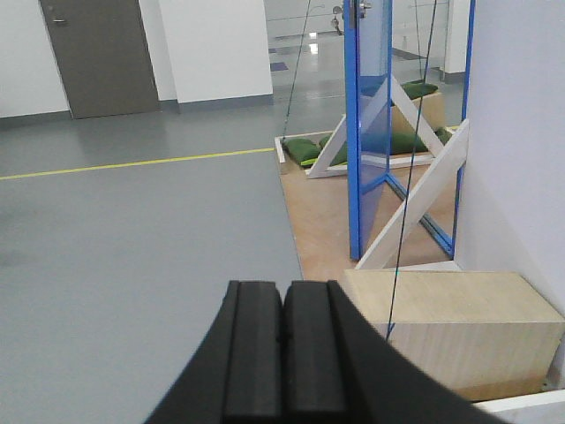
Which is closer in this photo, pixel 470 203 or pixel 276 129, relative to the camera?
pixel 470 203

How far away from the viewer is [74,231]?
231.1 centimetres

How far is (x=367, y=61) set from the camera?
1652 mm

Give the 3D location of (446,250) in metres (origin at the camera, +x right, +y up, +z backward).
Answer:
(0.654, -0.205, -1.750)

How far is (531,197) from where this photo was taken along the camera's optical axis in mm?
1137

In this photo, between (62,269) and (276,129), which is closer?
(62,269)

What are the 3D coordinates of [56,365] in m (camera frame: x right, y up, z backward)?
(-0.729, -0.538, -1.428)

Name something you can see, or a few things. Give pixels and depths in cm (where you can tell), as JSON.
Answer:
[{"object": "white diagonal braces", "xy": [415, 199]}, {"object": "pale wooden box", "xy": [451, 331], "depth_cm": 101.2}, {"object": "blue door", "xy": [353, 132], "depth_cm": 154.4}, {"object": "plywood platform", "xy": [317, 217], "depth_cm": 216.4}]

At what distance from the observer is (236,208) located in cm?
236.9

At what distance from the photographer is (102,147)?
369.4 centimetres

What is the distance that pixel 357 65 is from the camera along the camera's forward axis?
1.467 meters

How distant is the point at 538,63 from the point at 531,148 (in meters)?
0.208

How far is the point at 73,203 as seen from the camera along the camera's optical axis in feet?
8.730

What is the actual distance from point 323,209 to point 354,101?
831 mm

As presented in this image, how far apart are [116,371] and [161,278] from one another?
49.4cm

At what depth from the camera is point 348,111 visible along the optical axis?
1.527 metres

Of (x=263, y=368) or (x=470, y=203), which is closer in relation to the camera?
(x=263, y=368)

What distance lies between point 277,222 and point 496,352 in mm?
1280
